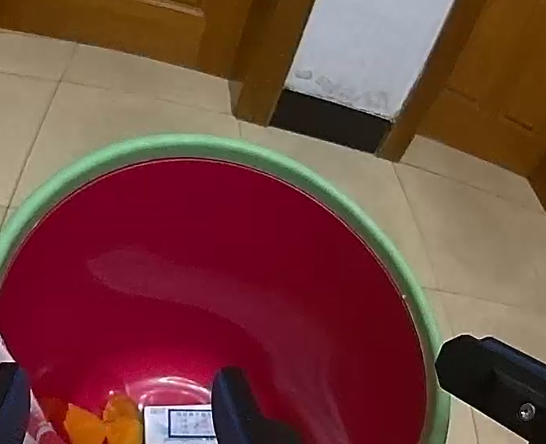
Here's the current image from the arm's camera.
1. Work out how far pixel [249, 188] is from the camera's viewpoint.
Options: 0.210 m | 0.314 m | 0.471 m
0.314 m
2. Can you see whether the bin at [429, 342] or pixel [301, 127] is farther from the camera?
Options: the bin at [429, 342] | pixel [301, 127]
pixel [301, 127]
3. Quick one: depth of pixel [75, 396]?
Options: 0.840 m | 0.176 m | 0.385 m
0.385 m
